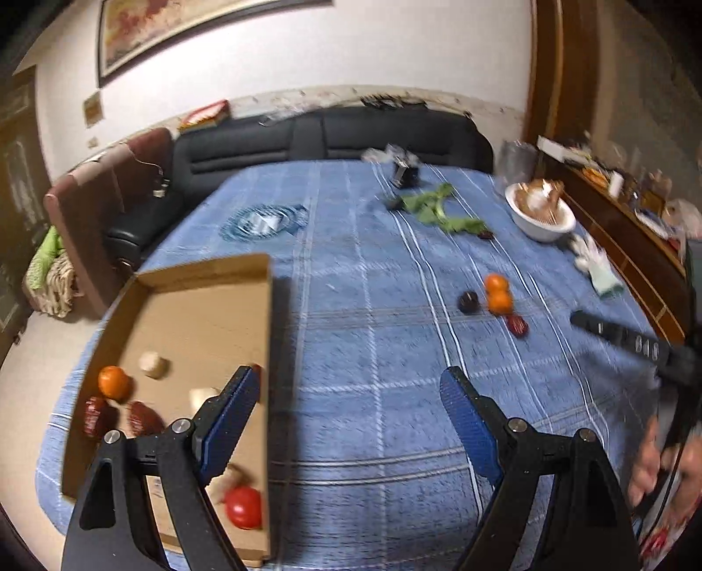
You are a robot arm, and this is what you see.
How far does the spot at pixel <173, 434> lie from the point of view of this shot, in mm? 63 mm.
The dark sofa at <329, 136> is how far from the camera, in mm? 1176 mm.
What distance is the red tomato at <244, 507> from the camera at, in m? 0.121 m.
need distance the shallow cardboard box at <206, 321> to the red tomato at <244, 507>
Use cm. 20.6 cm.
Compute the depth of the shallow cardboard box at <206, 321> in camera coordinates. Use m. 0.271 m.
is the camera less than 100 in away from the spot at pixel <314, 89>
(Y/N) Y.
